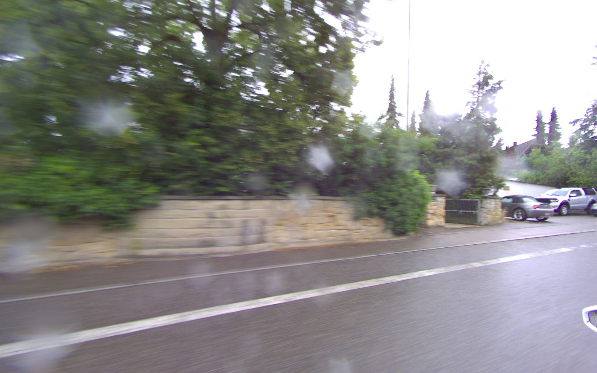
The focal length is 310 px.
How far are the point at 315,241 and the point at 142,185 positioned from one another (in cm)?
407

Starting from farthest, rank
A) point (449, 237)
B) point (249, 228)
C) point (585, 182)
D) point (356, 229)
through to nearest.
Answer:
point (585, 182), point (449, 237), point (356, 229), point (249, 228)

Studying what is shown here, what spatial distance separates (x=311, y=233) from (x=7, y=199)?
5.66m

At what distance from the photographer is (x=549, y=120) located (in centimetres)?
4619

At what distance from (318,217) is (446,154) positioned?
1122 centimetres

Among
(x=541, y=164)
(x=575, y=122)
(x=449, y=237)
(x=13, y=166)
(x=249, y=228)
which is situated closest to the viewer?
(x=13, y=166)

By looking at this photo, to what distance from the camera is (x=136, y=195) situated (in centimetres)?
558

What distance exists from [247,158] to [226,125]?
77cm

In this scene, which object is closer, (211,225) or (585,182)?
(211,225)

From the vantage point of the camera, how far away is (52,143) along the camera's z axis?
5.79 metres

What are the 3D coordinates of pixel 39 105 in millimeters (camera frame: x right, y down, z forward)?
(-4476, -1374, 5243)

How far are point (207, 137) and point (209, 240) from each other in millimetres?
1968

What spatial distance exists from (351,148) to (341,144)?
31 cm

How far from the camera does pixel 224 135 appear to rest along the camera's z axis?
248 inches

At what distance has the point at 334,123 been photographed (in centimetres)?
794

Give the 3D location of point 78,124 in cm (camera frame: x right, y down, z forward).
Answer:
(-412, -115, 567)

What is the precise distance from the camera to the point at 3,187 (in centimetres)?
459

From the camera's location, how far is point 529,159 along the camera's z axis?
27717 millimetres

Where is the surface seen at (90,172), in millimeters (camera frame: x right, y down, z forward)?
(-3688, -265, 5384)

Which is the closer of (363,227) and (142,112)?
(142,112)

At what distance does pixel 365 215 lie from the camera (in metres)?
8.43

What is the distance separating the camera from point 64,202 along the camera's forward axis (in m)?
5.03

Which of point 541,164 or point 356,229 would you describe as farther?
point 541,164
